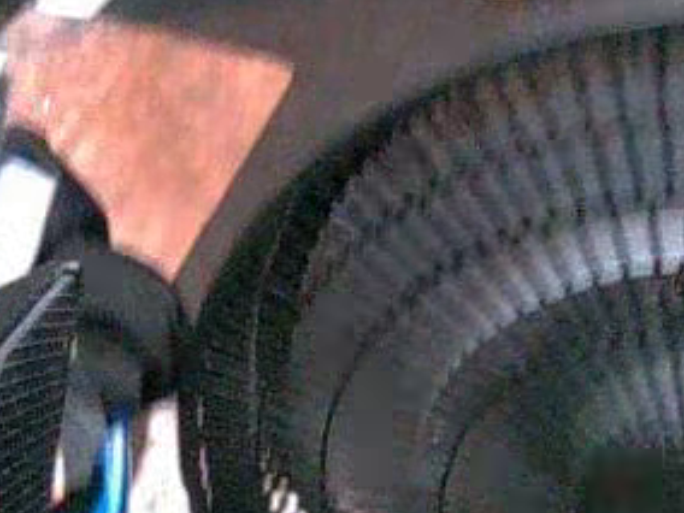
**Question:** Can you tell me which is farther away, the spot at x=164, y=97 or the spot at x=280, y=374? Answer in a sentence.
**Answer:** My answer is the spot at x=164, y=97.

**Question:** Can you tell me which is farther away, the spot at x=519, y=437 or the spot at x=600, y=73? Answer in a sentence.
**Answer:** My answer is the spot at x=519, y=437.

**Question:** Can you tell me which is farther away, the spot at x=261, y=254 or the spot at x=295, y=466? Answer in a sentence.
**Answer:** My answer is the spot at x=295, y=466.

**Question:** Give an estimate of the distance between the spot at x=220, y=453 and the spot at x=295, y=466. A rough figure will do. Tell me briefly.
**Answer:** Around 27 mm, point to point.

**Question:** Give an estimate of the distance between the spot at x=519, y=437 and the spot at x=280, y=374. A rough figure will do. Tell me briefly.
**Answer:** 78 mm or so.

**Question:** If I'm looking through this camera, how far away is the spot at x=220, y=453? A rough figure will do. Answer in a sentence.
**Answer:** It's 337 mm away.

